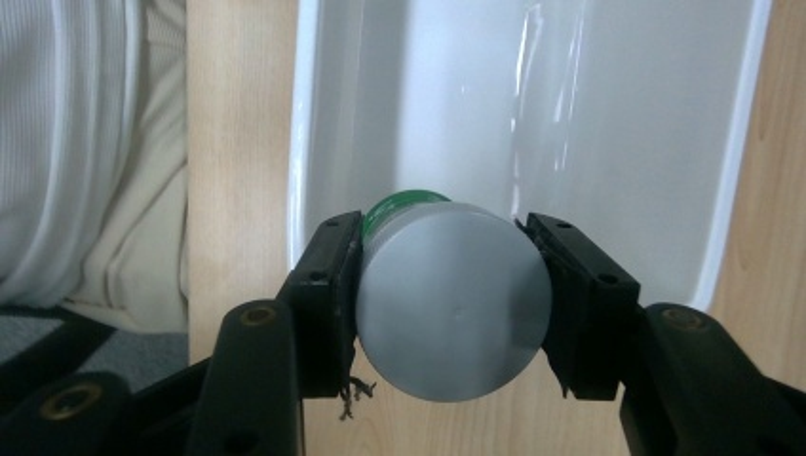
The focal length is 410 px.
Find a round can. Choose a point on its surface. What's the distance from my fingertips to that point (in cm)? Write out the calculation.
Where the fingertips would meet: pixel (434, 251), depth ≈ 11.2 cm
Round can: pixel (455, 303), depth ≈ 8.3 cm
Forward = object depth − fingertip depth = 8.3 − 11.2 = -2.9 cm
Right of the fingertips ≈ 0.2 cm
Down from the fingertips ≈ 0.9 cm
Straight-line distance = √(forward² + right² + down²) = √((-2.9)² + 0.2² + 0.9²) = 3.0 cm
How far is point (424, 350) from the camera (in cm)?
8.4
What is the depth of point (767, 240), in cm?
31.1
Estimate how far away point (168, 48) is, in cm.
29.4
